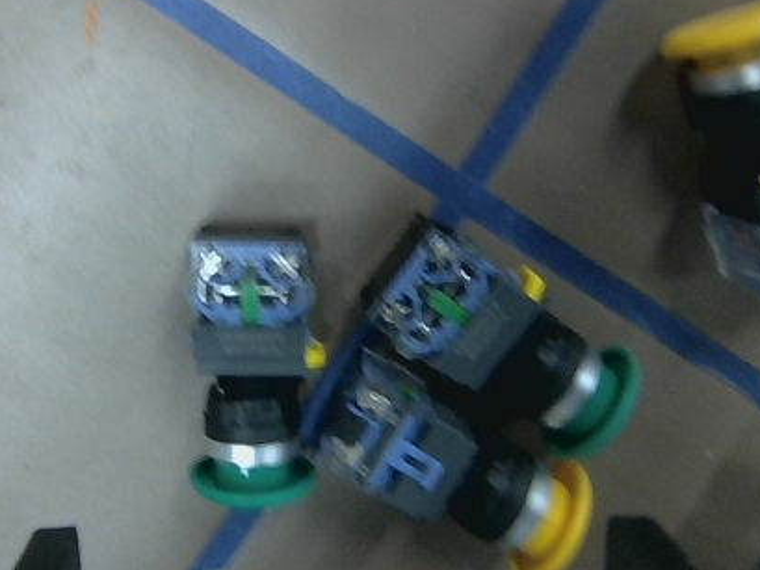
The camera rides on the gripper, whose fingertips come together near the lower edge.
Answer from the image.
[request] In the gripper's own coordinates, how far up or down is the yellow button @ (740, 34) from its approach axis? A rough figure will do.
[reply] In the gripper's frame, the yellow button @ (740, 34) sits relative to its pointing line, up or down, at 10 centimetres up.
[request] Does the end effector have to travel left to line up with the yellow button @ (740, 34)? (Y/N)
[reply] N.
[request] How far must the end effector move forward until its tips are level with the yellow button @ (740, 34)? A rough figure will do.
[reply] The forward offset of the yellow button @ (740, 34) from the gripper's fingertips along the gripper's pointing direction is 8 centimetres.
